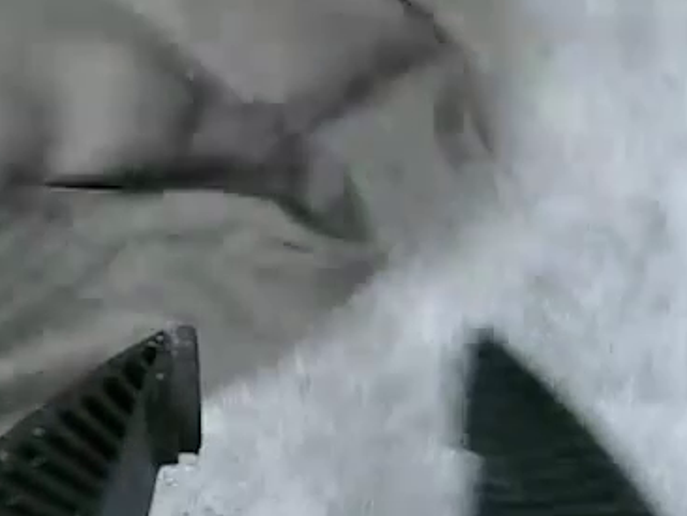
distance from camera to the spot at pixel column 639, row 181 (inches)	8.8
farther from camera (the spot at pixel column 121, row 503 vs the spot at pixel column 239, row 342)	spot at pixel column 239, row 342
far object the spot at pixel column 239, row 201 vs the spot at pixel column 614, row 363	spot at pixel column 614, row 363
the spot at pixel column 605, row 30 z-depth (inches)	8.2
depth of the spot at pixel column 682, row 53 (inches)	8.5
the spot at pixel column 639, row 181 distance from the spot at pixel column 239, row 342 (inches)	4.2
the spot at pixel column 121, row 503 → the spot at pixel column 614, row 363 length (inches)	6.7
